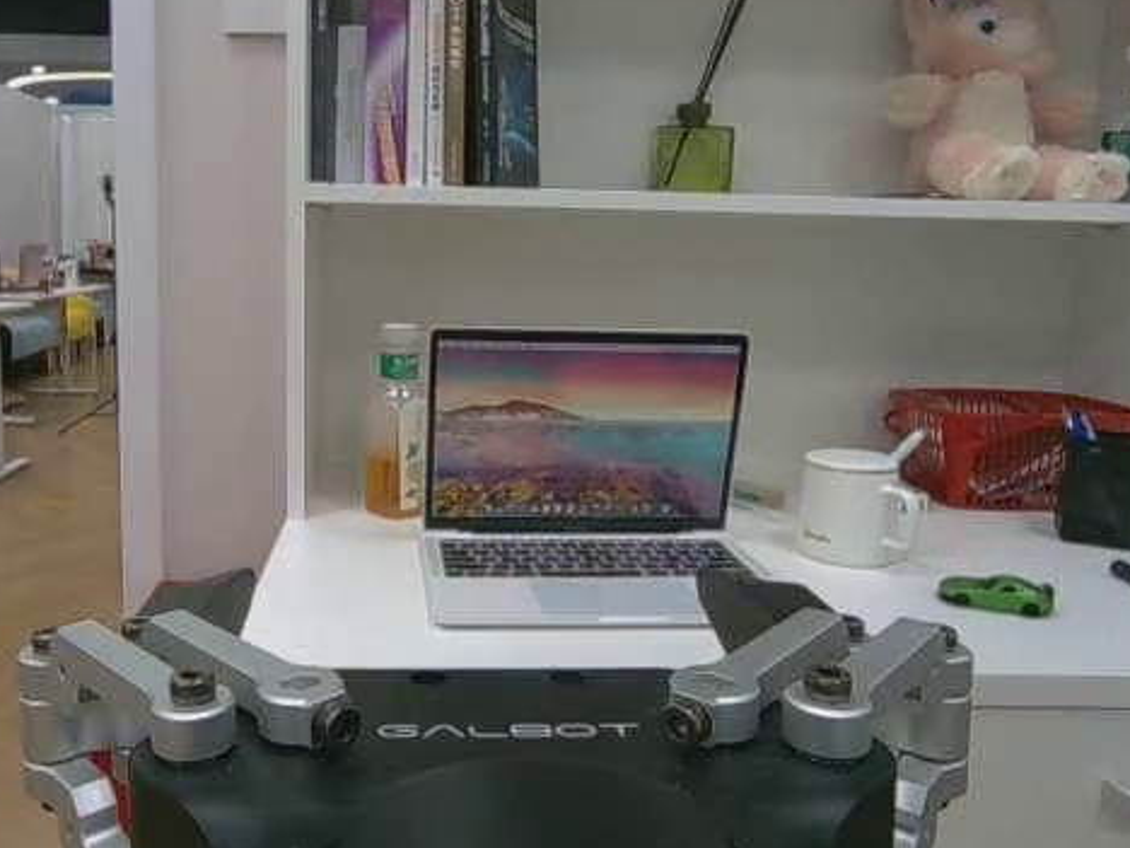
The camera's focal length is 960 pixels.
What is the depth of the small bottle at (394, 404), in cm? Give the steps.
Actual span ≈ 19.6 cm
Opposite edges: (394, 324), (394, 518)
Span in pixels = 518 − 324 = 194 px
Depth = focal length × actual span ÷ span in pixels = 960 × 19.6 ÷ 194 = 97.0 cm
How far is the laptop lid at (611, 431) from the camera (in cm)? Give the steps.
Actual span ≈ 28.2 cm
Opposite edges: (429, 429), (736, 434)
Span in pixels = √((736 − 429)² + (434 − 429)²) = 307 px
Depth = focal length × actual span ÷ span in pixels = 960 × 28.2 ÷ 307 = 88.2 cm
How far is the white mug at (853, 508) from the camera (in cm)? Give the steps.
Actual span ≈ 10.3 cm
Opposite edges: (800, 508), (923, 508)
Span in pixels = 923 − 800 = 123 px
Depth = focal length × actual span ÷ span in pixels = 960 × 10.3 ÷ 123 = 80.4 cm
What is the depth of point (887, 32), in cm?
111.5
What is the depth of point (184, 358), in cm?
116.6
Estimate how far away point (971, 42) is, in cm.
103.1
